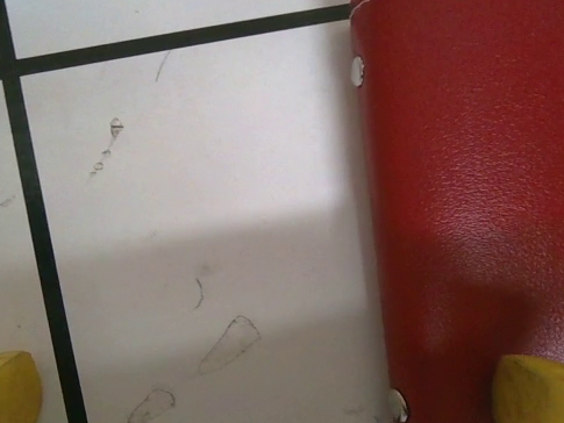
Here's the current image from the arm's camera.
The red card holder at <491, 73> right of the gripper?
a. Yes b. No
a. Yes
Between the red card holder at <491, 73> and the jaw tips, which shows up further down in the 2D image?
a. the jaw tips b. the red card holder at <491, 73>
a. the jaw tips
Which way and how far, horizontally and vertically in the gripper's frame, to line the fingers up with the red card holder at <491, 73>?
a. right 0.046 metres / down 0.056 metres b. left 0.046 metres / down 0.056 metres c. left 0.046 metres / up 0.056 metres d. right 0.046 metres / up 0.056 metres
d. right 0.046 metres / up 0.056 metres
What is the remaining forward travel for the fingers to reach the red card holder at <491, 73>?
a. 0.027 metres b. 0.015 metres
a. 0.027 metres
